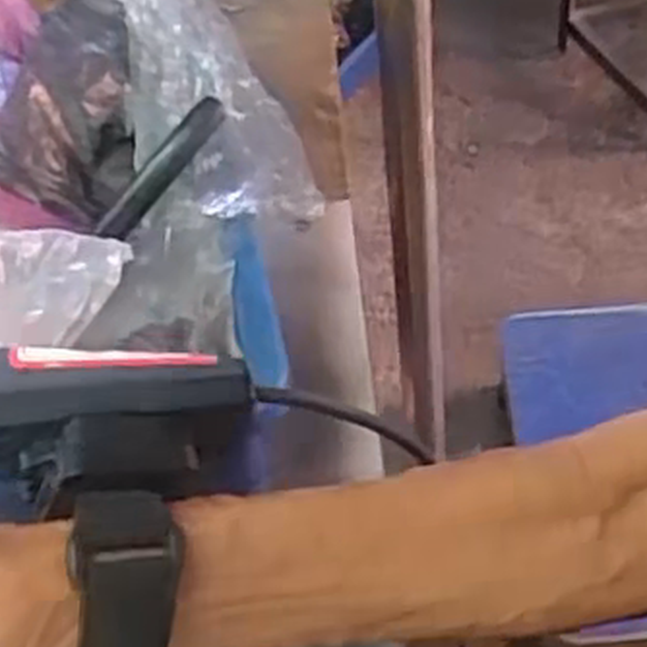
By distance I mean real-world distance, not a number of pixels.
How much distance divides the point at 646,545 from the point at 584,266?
3.763ft

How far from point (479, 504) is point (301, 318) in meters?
0.199

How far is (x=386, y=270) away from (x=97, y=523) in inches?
47.26

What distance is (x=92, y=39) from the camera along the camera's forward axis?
53.6cm

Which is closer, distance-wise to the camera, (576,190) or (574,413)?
(574,413)

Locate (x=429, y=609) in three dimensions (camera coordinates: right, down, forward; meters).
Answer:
(0.031, 0.082, 0.315)

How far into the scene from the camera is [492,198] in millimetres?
1517

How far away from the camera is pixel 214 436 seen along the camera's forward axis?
306 mm

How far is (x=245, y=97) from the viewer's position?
1.472 feet

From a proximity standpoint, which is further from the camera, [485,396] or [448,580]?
[485,396]

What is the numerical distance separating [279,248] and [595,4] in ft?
4.463

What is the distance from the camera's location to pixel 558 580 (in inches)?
12.53

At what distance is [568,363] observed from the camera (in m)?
1.147

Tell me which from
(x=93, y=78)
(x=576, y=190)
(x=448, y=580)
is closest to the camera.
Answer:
(x=448, y=580)

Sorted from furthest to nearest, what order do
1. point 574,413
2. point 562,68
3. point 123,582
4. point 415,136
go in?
point 562,68 > point 574,413 > point 415,136 > point 123,582

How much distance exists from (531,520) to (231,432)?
0.090 m

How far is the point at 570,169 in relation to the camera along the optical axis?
1.532 metres

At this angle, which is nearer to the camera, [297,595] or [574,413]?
[297,595]

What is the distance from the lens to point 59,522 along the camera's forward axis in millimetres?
283

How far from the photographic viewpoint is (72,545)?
273mm

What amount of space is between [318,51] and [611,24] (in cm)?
119.3

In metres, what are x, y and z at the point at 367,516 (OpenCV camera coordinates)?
(0.013, 0.053, 0.307)

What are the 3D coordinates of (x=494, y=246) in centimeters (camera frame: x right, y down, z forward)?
(23.1, -10.3, 146.2)
